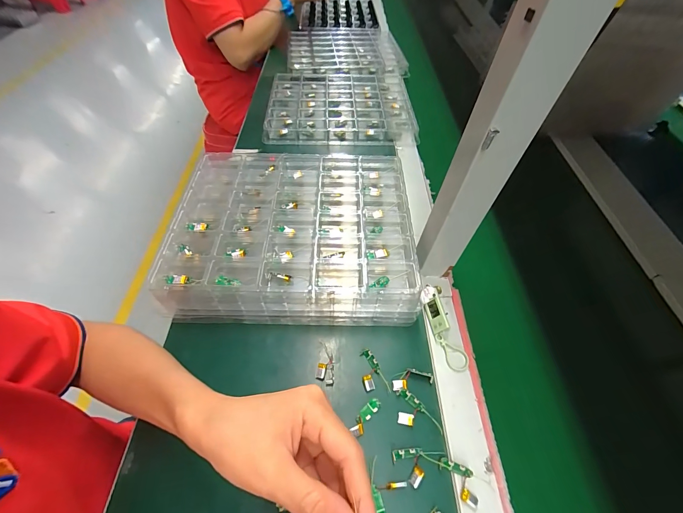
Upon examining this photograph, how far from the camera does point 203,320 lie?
0.358 m

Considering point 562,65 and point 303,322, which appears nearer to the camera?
point 562,65

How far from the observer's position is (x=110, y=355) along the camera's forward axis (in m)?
0.280

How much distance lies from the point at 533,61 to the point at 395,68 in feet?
2.082

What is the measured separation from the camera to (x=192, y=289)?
0.326m

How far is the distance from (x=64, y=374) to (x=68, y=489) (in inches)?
3.62

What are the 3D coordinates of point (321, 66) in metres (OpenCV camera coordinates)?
(-0.047, -0.455, 0.734)

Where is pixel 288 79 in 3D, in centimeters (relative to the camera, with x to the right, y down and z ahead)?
(-11.6, -38.8, 67.3)

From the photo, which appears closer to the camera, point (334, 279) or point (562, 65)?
point (562, 65)

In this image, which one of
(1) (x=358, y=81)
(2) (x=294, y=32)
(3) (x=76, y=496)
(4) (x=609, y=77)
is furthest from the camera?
(2) (x=294, y=32)

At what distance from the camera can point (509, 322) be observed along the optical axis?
946 mm

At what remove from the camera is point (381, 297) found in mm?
335

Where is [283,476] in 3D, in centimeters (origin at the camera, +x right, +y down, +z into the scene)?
(-3.2, 12.2, 17.1)

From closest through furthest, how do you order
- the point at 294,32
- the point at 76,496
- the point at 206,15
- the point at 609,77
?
the point at 76,496, the point at 609,77, the point at 206,15, the point at 294,32

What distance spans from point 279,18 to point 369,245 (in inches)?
30.92

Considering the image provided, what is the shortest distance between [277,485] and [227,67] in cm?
97.2

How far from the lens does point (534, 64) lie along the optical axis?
0.205 m

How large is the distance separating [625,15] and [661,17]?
0.066 m

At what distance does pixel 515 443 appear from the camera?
86.4 centimetres

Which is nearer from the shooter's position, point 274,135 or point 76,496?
point 76,496

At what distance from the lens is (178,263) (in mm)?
361

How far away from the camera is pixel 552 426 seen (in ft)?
2.688

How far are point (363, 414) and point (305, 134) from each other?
0.477 metres
